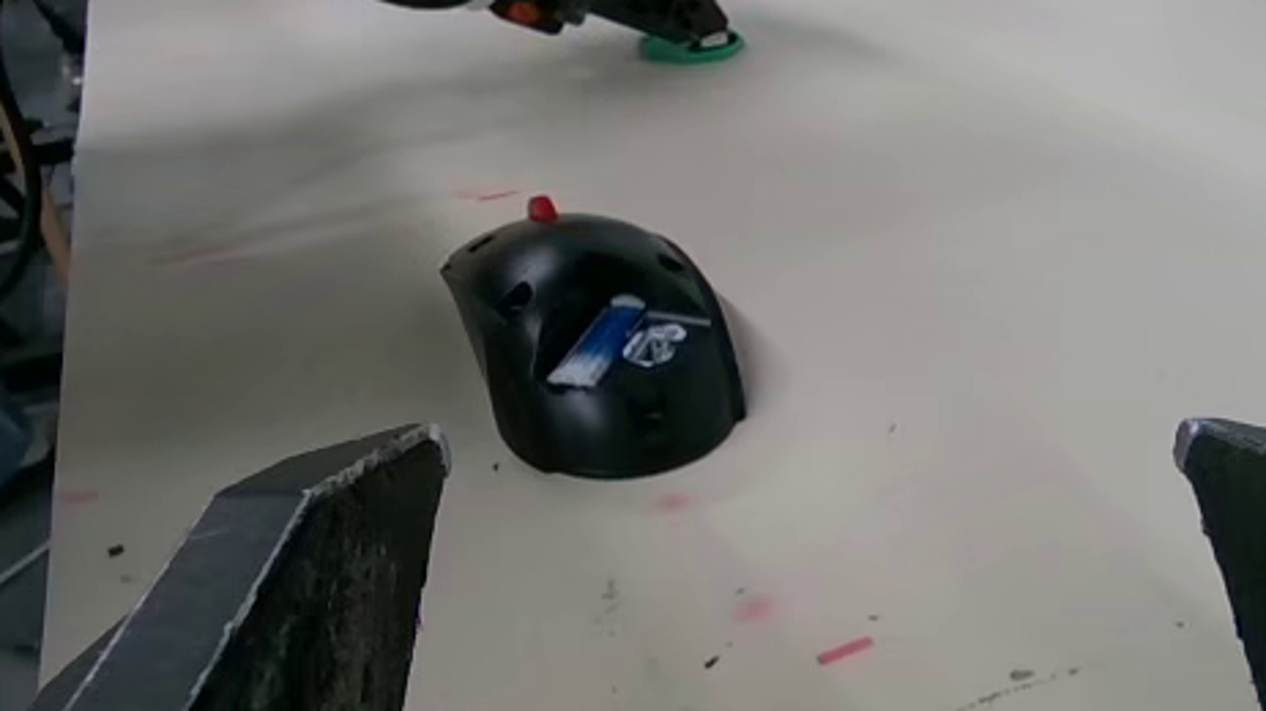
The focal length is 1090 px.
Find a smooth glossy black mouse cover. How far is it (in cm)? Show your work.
Location: (597, 334)
Edge pixels: (488, 384), (717, 300)
Size in pixels = sqrt((717 - 488)**2 + (384 - 300)**2) = 244 px
Physical size ~ 5.7 cm
Distance from the camera = focal length * physical size / size in pixels = 1090 * 5.7 / 244 = 25.5 cm
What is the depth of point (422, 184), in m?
0.38
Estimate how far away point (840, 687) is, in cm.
19.5
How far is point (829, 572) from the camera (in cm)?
22.1
